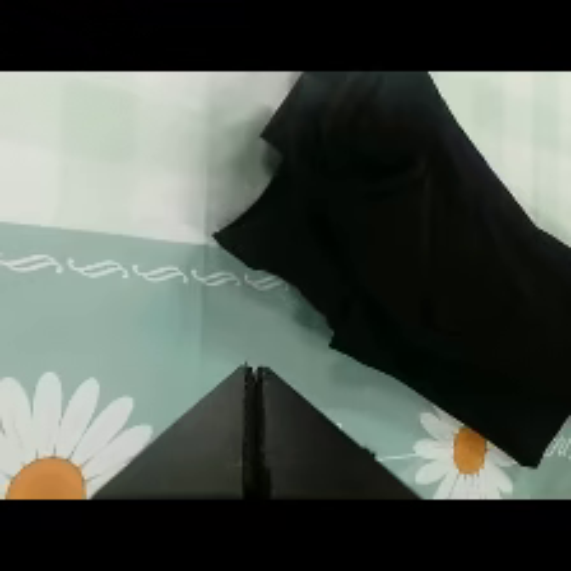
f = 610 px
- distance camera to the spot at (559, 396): 491 mm
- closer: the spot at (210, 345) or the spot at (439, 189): The spot at (210, 345)
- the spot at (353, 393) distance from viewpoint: 410 mm
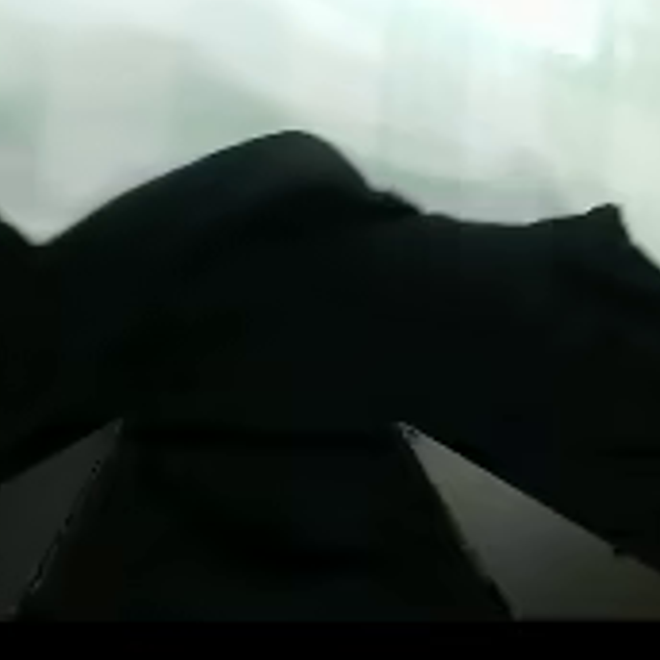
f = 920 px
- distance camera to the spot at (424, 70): 345 mm
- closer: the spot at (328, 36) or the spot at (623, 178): The spot at (328, 36)
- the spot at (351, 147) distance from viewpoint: 327 mm
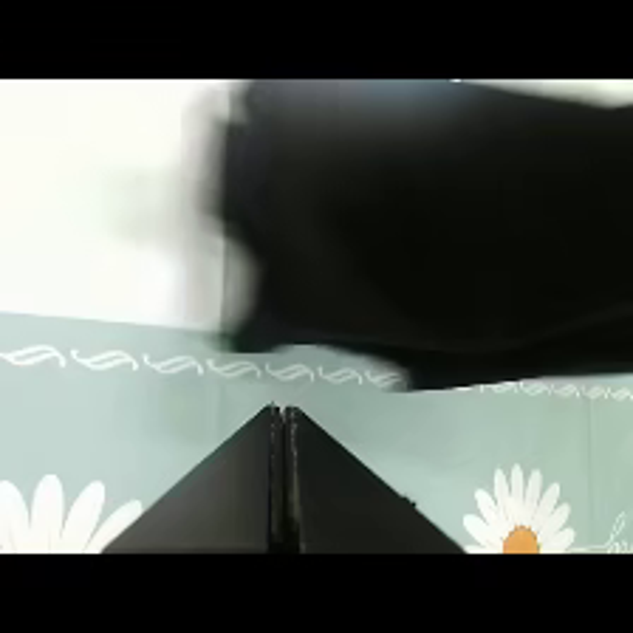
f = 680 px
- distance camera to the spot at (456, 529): 434 mm
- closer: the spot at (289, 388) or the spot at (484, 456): The spot at (289, 388)
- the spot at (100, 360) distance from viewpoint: 324 mm
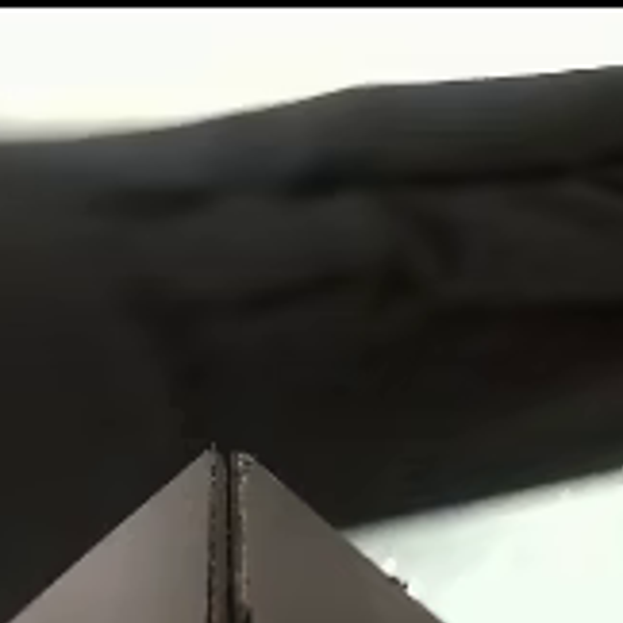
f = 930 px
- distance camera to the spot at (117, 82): 350 mm
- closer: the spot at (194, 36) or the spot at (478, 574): The spot at (194, 36)
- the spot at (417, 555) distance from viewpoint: 439 mm
